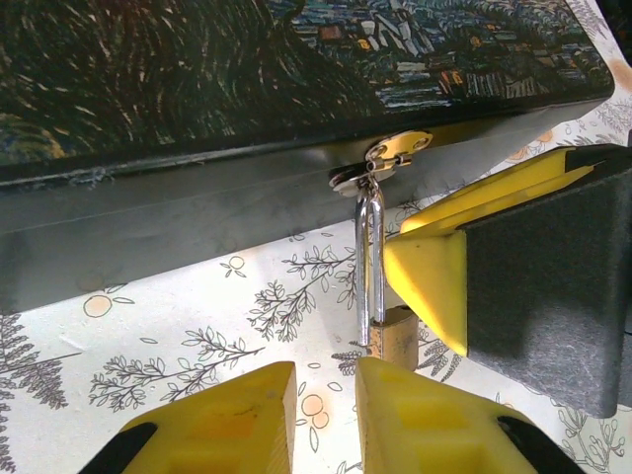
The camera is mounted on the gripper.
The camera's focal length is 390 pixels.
**Question:** Camera-to-hasp at (390,157) range?
**Answer:** around 11.0 cm

**Question:** Find the distance between the hasp at (390,157) and the point at (40,15).
**Answer:** around 8.5 cm

**Question:** Can you tell how far the tiny brass padlock at (397,337) is from the camera?
**Answer:** around 14.8 cm

**Question:** Tell me: the point at (302,115) or the point at (12,160), which is nearer the camera?
**Answer:** the point at (12,160)

